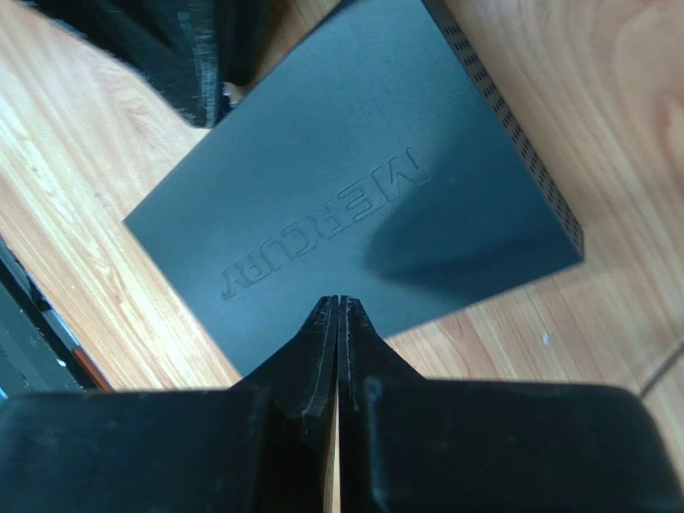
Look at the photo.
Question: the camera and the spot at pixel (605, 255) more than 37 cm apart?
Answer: no

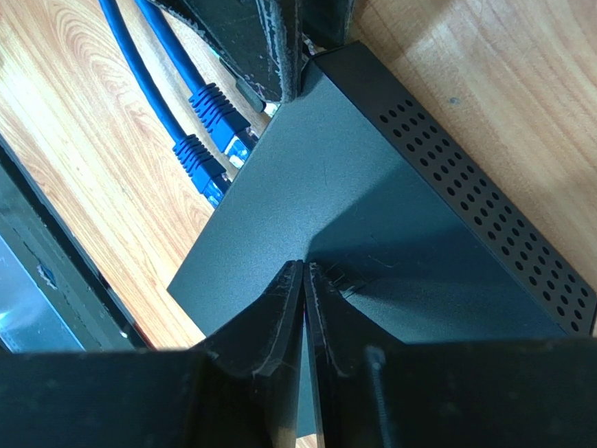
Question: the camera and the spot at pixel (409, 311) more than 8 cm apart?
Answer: yes

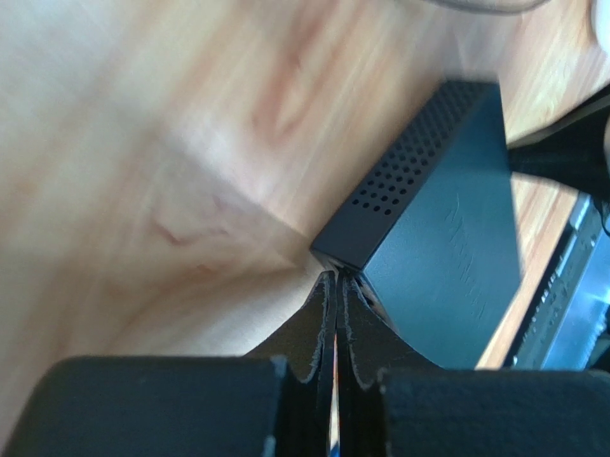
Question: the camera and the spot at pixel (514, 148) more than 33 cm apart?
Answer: no

